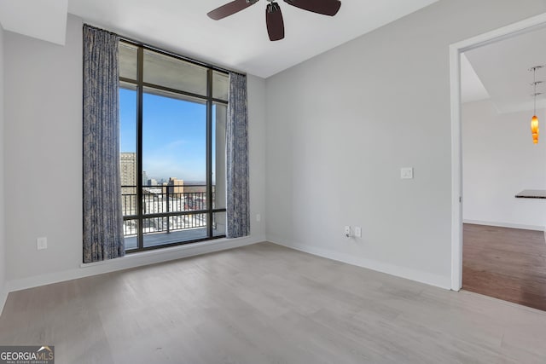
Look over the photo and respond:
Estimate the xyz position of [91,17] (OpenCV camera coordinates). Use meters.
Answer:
(-2.03, -1.84, 2.88)

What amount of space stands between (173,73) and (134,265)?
9.28ft

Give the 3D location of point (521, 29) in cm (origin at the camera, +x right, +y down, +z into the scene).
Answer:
(214, -131, 222)

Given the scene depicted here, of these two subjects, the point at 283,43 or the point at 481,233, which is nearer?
the point at 283,43

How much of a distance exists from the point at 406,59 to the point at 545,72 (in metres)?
3.03

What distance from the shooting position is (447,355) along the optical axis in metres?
1.61

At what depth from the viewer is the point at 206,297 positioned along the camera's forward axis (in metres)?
2.42

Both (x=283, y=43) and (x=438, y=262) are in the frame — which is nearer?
(x=438, y=262)

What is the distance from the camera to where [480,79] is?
450 centimetres

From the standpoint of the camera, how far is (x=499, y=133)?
610 cm

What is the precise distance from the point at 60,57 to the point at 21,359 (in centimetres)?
281

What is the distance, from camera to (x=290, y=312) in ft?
7.09

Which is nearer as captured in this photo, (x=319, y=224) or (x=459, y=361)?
(x=459, y=361)

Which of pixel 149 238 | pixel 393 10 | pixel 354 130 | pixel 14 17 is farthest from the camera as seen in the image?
pixel 149 238

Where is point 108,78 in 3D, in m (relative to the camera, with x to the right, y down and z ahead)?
(-1.94, -1.23, 3.05)

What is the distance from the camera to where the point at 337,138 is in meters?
3.61

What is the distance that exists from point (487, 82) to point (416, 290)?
13.7 ft

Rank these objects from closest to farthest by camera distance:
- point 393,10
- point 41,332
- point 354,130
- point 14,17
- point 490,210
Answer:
point 41,332 → point 14,17 → point 393,10 → point 354,130 → point 490,210

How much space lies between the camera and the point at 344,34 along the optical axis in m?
3.28

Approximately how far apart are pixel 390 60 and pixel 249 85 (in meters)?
2.35

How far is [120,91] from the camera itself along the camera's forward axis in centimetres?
346

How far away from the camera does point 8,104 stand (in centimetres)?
252

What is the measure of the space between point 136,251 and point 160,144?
6.44 ft
